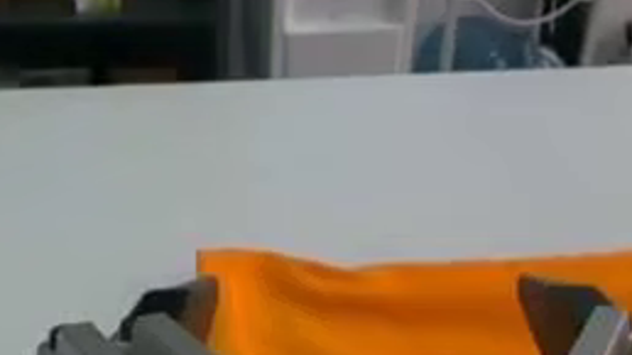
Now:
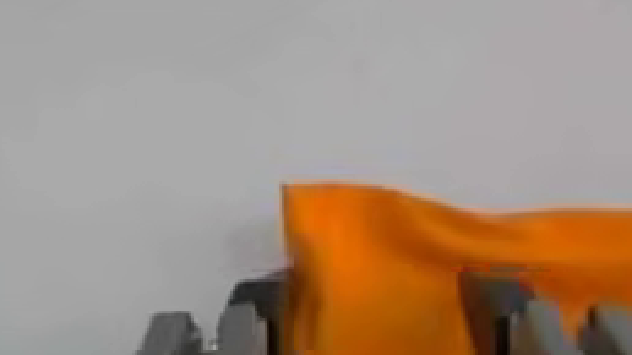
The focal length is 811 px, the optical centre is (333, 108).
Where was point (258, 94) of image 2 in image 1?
[180, 195]
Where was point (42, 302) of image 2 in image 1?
[26, 338]
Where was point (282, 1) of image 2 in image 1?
[199, 128]
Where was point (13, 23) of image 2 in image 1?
out of view
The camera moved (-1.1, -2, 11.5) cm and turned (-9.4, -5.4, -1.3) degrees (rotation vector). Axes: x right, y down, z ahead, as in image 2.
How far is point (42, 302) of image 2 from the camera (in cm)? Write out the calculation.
Match in image 1: (26, 338)
Lens distortion: small
Without the rotation = (26, 338) rotated by (9.4, 5.4, 1.3) degrees = (115, 189)
Disparity in y = 189 − 302 = -113 px
Pixels from centre = 189 − 108 = 81 px
Depth = (focal length × move down − pixels from centre × move ahead) ÷ disparity = (811 × (-2) − 81 × 11.5) ÷ (-113) = (-1622 − 931.5) ÷ (-113) = -2553.5 ÷ (-113) = 22.6 cm
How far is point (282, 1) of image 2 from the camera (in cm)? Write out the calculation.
Match in image 1: (199, 128)
Lens distortion: small
Without the rotation = (199, 128) rotated by (9.4, 5.4, 1.3) degrees = (277, -8)
Disparity in y = -8 − 1 = -9 px, too small to triangulate
Depth ≈ 37.1 cm
